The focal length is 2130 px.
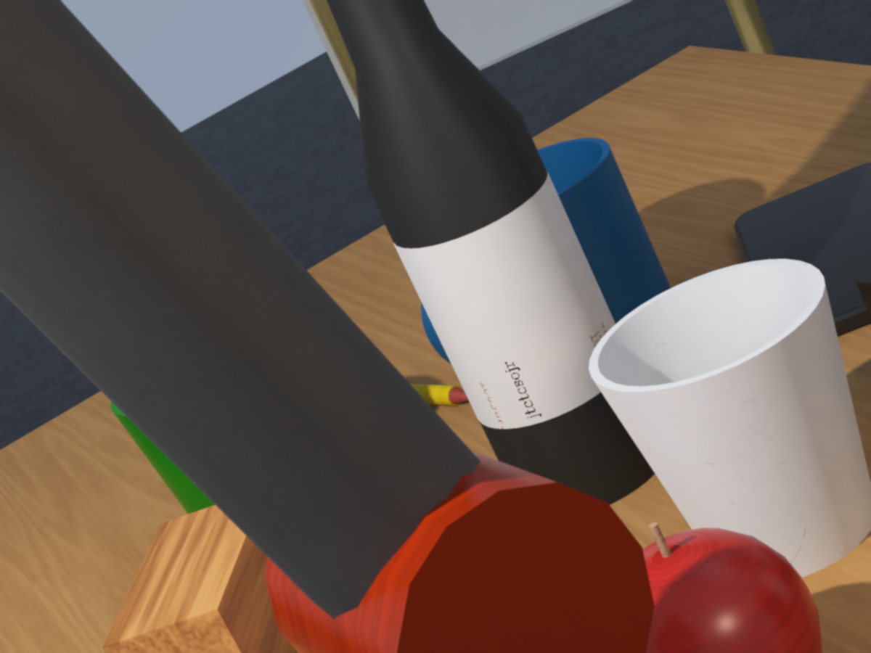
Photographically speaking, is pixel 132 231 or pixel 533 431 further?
pixel 533 431

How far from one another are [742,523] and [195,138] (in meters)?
4.53

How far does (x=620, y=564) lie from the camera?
0.47 meters

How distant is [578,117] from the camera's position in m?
1.20

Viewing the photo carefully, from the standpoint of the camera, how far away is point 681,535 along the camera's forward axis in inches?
23.57

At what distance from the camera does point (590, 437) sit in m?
0.76

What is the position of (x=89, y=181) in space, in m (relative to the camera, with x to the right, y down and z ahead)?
(-0.068, -0.028, 0.416)

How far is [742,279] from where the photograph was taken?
0.69m

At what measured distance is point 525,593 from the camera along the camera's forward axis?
463mm

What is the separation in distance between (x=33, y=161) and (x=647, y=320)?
1.057ft

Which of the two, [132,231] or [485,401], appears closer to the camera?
[132,231]

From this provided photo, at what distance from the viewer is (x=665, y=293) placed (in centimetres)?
69.8

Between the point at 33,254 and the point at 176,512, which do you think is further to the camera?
the point at 176,512

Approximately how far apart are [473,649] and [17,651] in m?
0.46

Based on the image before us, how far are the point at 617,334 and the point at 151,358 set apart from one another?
281mm

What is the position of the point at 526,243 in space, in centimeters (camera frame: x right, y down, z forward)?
(3.1, -2.9, 73.2)

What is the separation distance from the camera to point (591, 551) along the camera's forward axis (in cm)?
47.0

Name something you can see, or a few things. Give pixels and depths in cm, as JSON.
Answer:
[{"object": "cup", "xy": [749, 413], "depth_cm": 63.5}]
